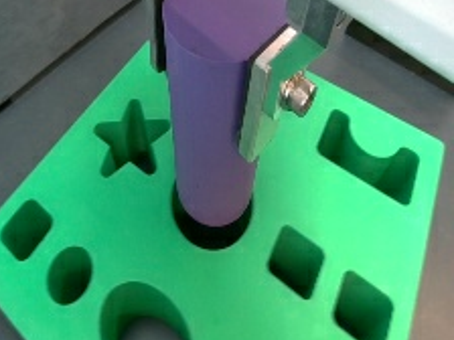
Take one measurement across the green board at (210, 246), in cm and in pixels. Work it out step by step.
Real span ≈ 25.3 cm
Edges: (1, 209), (418, 283)
Span in the image = √((418 − 1)² + (283 − 209)²) = 424 px
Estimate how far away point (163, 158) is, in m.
0.219
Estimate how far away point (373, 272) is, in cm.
17.9
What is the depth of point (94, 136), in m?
0.230
